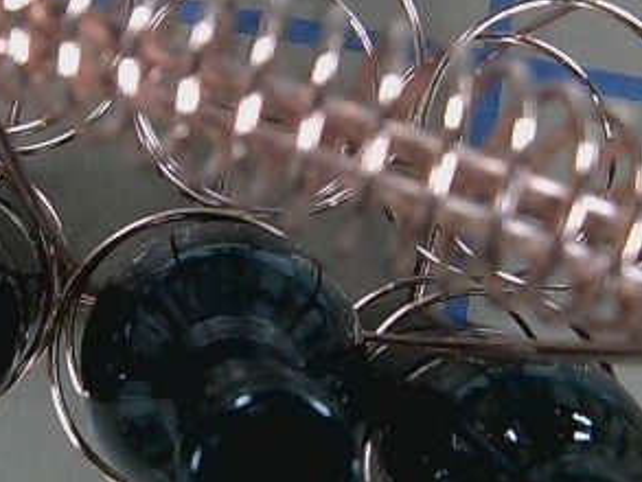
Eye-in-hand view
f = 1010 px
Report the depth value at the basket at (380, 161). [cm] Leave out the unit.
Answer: 9.1
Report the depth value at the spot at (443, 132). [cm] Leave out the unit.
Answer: 9.6
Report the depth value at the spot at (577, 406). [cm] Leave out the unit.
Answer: 24.7
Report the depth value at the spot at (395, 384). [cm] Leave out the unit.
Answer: 28.8
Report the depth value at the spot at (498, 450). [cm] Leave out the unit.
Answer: 24.3
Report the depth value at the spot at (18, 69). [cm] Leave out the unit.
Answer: 8.9
